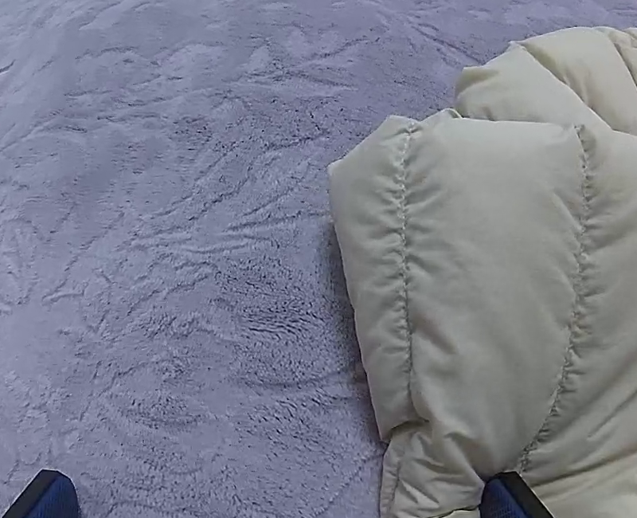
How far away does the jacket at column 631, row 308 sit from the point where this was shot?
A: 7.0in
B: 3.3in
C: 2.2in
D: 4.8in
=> B
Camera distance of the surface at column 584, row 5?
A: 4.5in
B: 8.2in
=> B
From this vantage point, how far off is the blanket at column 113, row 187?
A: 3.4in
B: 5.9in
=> B
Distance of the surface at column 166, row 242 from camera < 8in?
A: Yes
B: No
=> A
